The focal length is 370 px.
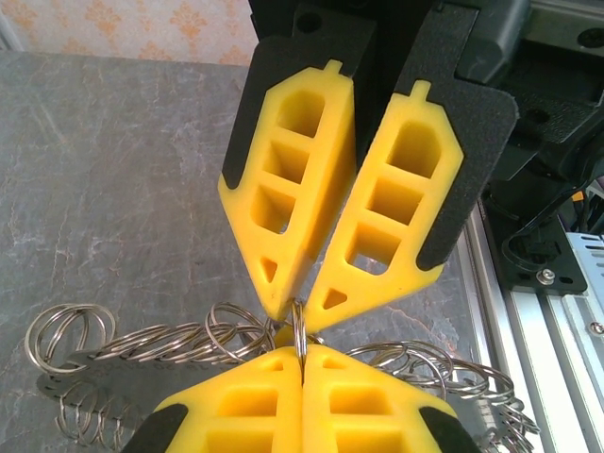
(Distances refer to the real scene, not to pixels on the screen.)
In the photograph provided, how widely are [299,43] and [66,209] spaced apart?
0.36 metres

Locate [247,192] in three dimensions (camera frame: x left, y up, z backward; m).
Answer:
(0.013, 0.009, -0.095)

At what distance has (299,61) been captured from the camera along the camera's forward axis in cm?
9.0

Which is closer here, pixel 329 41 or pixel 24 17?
pixel 329 41

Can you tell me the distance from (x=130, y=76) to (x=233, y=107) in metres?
0.18

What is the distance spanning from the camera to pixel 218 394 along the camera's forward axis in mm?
69

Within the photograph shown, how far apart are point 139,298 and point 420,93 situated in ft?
0.96

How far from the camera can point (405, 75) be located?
82 mm

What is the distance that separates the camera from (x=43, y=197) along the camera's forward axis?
0.38 meters

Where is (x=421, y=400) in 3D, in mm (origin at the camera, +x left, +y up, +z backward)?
(-22, -31, -66)

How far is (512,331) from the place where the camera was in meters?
0.30

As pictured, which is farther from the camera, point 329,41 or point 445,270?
point 445,270

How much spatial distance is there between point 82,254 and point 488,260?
369 millimetres

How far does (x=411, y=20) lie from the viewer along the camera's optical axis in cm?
8.8

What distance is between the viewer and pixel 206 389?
70 mm

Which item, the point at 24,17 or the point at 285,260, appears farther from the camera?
the point at 24,17

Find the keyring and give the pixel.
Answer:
[189, 342]

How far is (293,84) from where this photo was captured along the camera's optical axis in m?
0.09
